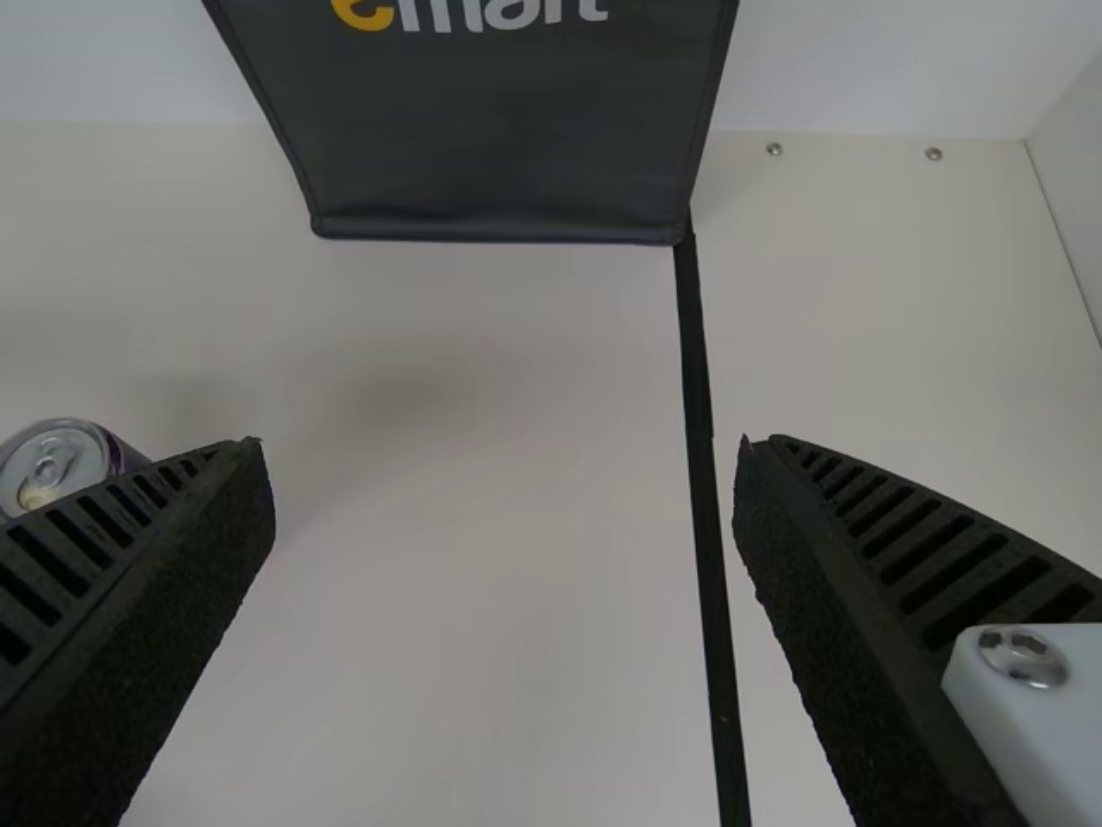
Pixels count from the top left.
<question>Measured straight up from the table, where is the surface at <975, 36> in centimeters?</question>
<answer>9.2 centimetres</answer>
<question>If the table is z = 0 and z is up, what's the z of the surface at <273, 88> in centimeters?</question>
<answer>13.6 centimetres</answer>
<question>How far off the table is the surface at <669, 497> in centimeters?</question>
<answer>0.0 centimetres</answer>
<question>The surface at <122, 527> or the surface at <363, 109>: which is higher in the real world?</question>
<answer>the surface at <122, 527></answer>
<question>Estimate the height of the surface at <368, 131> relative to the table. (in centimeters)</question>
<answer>10.2 centimetres</answer>
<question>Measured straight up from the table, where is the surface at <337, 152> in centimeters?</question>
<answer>8.2 centimetres</answer>
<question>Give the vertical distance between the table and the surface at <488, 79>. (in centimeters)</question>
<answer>14.3 centimetres</answer>
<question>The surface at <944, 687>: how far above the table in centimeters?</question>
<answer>36.6 centimetres</answer>
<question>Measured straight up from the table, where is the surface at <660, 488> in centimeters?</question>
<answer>0.0 centimetres</answer>
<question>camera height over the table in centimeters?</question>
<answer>43.5 centimetres</answer>
